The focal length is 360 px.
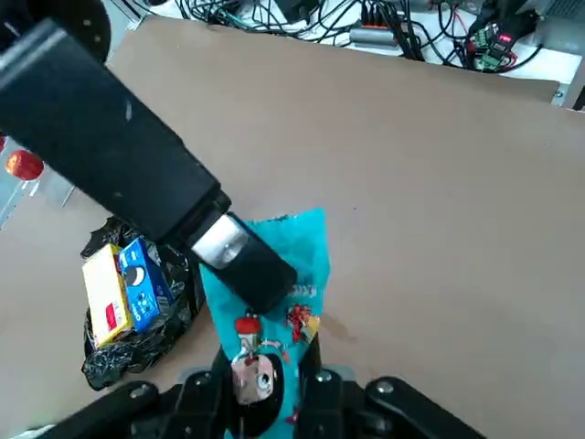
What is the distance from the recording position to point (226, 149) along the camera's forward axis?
763 millimetres

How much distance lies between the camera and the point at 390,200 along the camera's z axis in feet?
1.89

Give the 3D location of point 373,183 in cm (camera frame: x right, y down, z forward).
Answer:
(13.4, -6.4, 59.8)

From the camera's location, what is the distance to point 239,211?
0.69 metres

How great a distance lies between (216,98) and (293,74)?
0.20 m

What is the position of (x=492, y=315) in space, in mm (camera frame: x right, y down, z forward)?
(263, 126, 467)

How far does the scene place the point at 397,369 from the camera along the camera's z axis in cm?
49.3

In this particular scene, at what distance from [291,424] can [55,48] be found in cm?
13.6

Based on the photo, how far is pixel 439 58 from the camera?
24.74 inches

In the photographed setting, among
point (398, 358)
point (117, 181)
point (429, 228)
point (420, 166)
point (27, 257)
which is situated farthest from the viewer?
point (27, 257)

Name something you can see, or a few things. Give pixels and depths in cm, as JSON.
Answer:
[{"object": "small teal snack", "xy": [293, 245], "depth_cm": 13.8}]

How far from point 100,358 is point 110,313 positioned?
0.09 metres

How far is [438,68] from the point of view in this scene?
619 mm

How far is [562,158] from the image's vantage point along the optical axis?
0.49m

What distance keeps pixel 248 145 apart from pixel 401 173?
326 mm

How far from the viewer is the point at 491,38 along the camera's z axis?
586 mm

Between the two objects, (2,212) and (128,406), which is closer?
(128,406)

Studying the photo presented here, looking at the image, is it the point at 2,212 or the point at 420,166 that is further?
the point at 2,212
